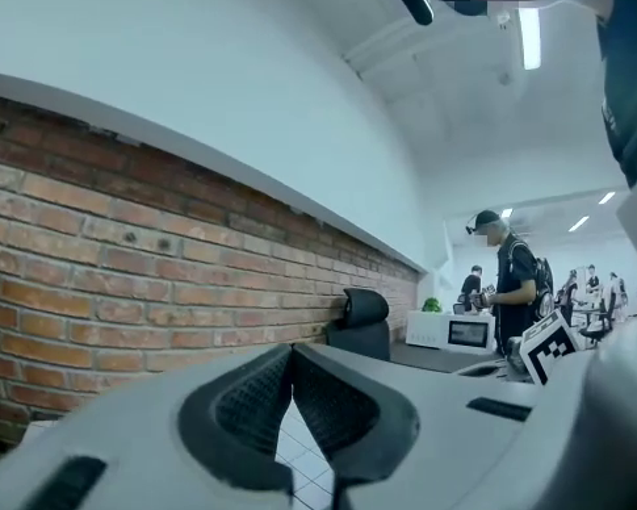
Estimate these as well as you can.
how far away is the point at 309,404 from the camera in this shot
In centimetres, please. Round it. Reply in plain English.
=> The distance from the camera to the point at 309,404 is 9 cm.
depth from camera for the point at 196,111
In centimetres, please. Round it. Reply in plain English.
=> The point at 196,111 lies at roughly 34 cm from the camera.
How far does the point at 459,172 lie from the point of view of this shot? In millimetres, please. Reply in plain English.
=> Seen from the camera, the point at 459,172 lies at a depth of 2191 mm.
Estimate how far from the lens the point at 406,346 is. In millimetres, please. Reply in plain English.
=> The camera sees the point at 406,346 at a depth of 1379 mm.
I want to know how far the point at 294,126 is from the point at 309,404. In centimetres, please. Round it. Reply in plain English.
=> From the point at 294,126 to the point at 309,404 it is 75 cm.
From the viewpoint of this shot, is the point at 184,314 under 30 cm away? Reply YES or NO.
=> NO
